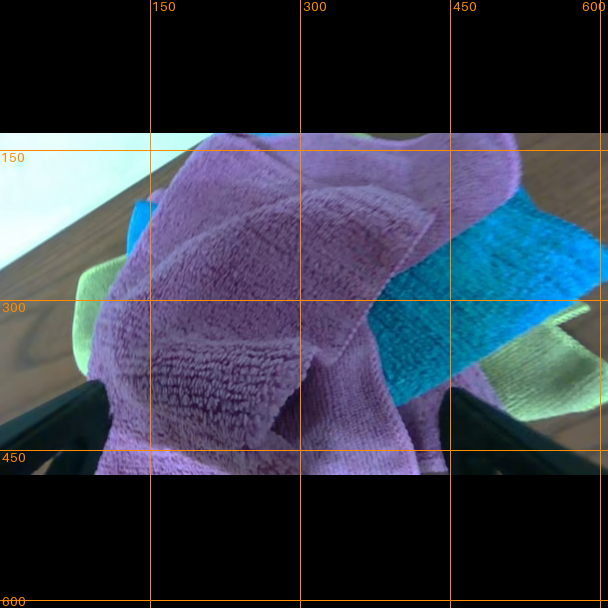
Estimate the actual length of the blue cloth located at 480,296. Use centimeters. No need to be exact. 9 centimeters
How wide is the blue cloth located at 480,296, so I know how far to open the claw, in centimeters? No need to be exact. 4 centimeters
